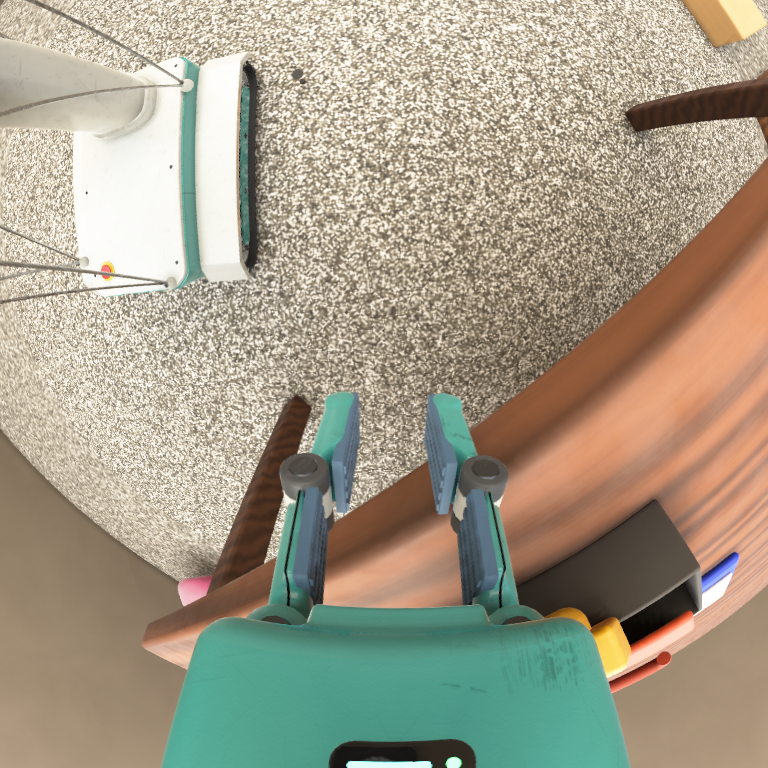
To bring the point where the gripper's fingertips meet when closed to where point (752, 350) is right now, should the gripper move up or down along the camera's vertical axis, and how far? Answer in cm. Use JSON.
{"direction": "up", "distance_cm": 3.9}

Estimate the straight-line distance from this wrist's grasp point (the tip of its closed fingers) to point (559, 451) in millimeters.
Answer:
72

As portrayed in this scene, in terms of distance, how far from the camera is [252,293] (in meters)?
0.86

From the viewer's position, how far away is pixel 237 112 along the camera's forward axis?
1.709ft

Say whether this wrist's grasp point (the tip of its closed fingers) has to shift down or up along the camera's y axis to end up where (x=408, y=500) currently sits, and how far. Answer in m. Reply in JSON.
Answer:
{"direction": "down", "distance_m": 0.040}

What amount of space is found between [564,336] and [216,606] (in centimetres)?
100.1

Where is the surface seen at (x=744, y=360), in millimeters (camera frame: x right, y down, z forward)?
(188, -12, 113)

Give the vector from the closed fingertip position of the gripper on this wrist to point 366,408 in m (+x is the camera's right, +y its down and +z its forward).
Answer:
(-0.055, 0.050, 0.887)

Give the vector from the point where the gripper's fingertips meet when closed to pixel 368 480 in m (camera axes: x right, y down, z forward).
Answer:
(-0.056, 0.305, 1.021)

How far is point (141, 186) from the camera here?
52.4 cm

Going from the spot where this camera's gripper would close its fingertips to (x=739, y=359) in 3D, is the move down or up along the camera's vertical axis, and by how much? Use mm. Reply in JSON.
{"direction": "up", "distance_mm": 34}

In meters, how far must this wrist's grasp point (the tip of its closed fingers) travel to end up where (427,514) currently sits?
0.05

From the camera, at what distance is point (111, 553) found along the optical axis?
54.09 inches

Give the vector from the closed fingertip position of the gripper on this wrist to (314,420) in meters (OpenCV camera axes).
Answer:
(-0.214, 0.089, 0.908)

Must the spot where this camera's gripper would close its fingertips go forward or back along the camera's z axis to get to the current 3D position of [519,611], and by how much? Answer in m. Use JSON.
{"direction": "back", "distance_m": 0.076}

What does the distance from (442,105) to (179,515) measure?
174.5 centimetres

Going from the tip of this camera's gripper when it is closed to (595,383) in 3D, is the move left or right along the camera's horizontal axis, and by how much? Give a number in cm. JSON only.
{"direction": "right", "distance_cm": 8.8}

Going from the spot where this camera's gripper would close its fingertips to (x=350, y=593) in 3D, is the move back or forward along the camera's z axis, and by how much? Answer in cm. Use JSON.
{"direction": "forward", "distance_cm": 5.3}

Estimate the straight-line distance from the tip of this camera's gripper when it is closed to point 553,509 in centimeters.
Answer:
9.2

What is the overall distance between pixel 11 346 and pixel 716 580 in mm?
2151
